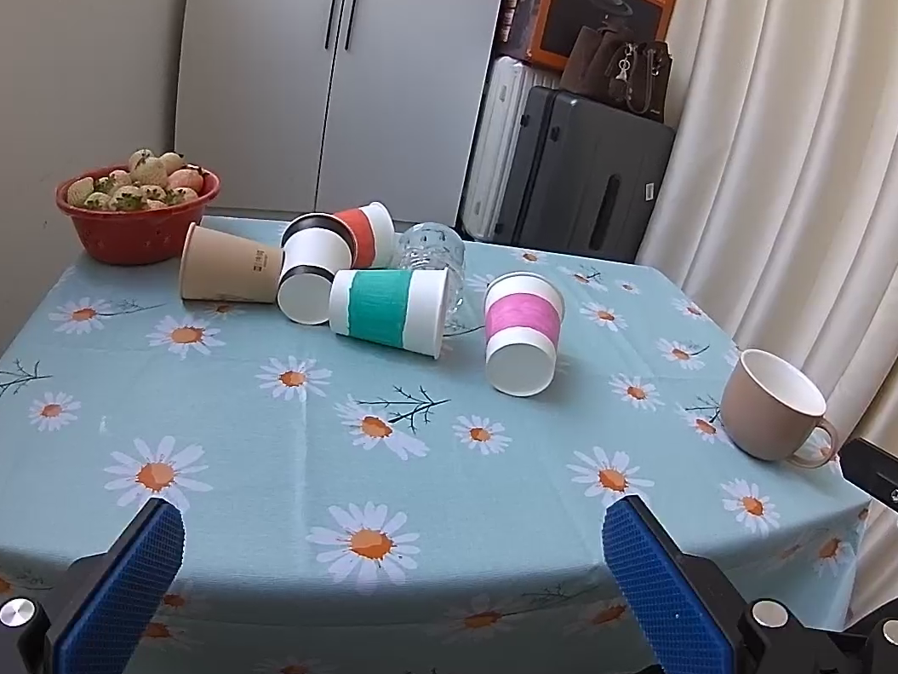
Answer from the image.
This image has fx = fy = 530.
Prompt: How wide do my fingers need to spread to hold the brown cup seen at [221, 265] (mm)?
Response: 57

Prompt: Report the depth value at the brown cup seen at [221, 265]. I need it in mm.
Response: 434

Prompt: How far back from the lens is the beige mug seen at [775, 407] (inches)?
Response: 14

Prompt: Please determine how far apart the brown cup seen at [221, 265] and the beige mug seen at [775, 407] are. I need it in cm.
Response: 49

